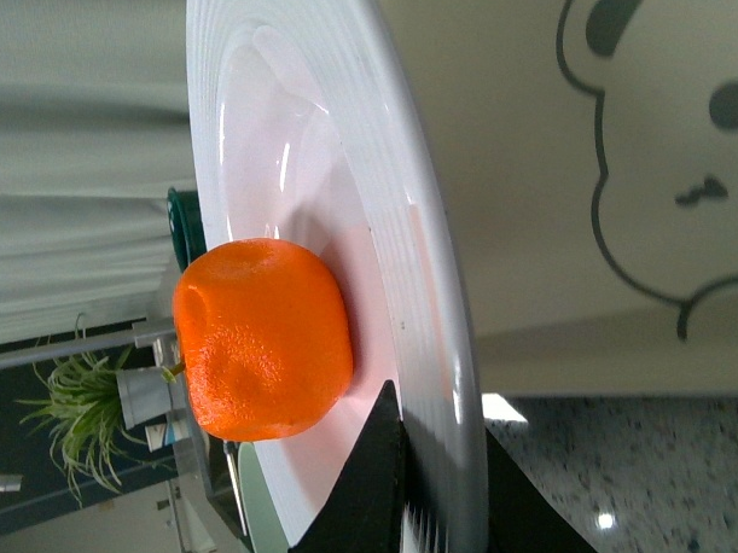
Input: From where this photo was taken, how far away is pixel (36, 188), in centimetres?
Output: Approximately 49.1 centimetres
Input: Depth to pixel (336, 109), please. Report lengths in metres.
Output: Approximately 0.074 metres
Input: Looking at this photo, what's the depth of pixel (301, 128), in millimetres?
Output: Approximately 159 millimetres
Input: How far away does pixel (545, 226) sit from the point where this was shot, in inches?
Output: Approximately 5.9 inches
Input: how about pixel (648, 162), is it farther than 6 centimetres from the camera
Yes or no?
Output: Yes
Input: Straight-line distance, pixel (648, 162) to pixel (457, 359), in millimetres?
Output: Approximately 91 millimetres
